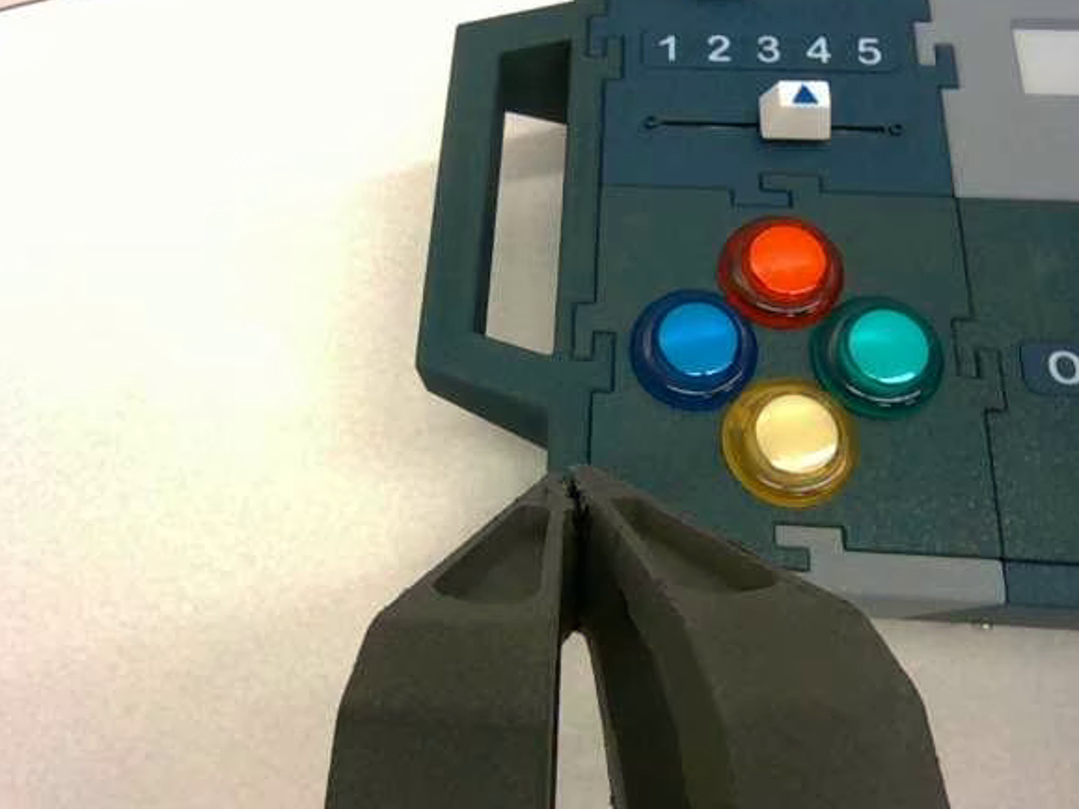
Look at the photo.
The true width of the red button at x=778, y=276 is 31mm.
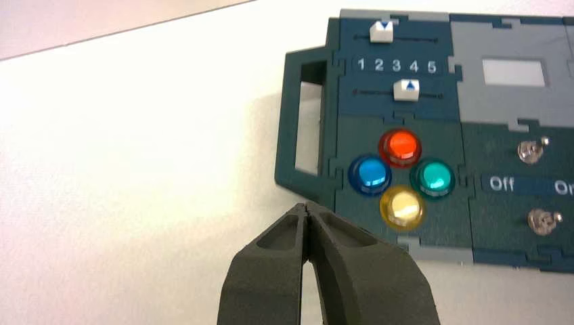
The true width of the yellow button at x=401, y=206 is 31mm.
